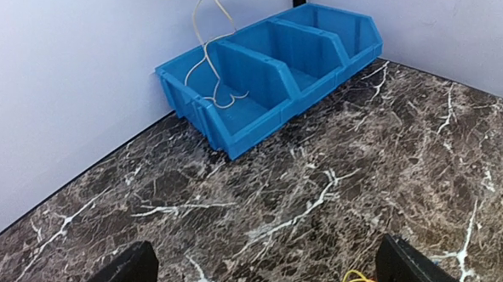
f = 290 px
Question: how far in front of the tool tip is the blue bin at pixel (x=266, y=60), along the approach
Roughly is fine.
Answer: Roughly 43 cm.

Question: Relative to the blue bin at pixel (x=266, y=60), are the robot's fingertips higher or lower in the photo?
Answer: Lower.

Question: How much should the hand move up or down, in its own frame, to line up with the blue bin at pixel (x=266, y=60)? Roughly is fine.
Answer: Down by 5 cm.

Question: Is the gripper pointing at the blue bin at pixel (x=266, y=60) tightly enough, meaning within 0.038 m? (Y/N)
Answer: N.

